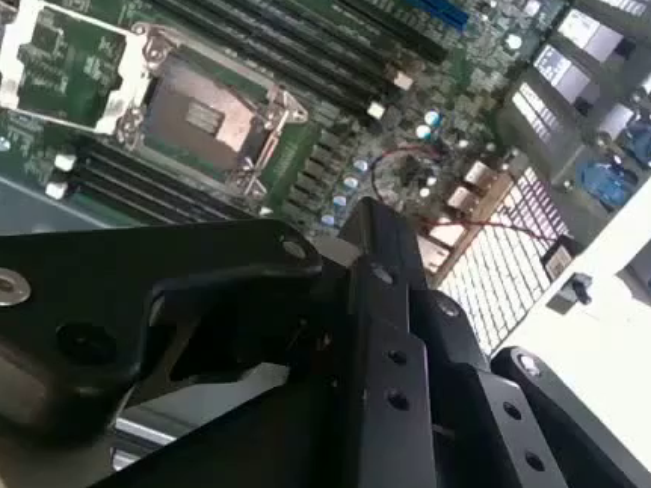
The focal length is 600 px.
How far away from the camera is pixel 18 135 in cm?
36.0

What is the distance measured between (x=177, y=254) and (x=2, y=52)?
0.862 ft

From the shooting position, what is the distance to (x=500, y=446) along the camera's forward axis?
0.263 ft

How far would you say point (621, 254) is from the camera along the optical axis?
0.208 meters

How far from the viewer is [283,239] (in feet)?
0.367

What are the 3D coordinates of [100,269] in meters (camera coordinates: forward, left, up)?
(0.084, 0.031, -0.004)

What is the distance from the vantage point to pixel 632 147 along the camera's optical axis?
8.54 inches

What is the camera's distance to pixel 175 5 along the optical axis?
0.311m

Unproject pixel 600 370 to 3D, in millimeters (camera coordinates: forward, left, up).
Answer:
(460, -218, -101)

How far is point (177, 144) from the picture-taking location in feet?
1.160

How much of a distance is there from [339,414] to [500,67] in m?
0.287

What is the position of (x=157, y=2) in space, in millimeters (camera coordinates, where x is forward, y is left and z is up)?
(310, 85, 123)

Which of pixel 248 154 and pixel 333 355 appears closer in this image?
pixel 333 355

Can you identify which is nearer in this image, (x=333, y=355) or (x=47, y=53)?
(x=333, y=355)

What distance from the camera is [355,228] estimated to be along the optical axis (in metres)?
0.146

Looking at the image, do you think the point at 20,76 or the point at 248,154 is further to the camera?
the point at 248,154

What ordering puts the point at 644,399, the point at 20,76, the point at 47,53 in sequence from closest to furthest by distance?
the point at 20,76
the point at 47,53
the point at 644,399

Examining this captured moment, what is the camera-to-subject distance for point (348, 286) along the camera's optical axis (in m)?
0.110

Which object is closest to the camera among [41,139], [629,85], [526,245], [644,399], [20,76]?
[629,85]

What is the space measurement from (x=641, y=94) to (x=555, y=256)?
0.068 metres

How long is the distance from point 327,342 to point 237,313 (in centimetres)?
1.6

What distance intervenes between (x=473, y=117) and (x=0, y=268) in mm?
299

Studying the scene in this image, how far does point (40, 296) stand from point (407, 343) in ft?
0.174
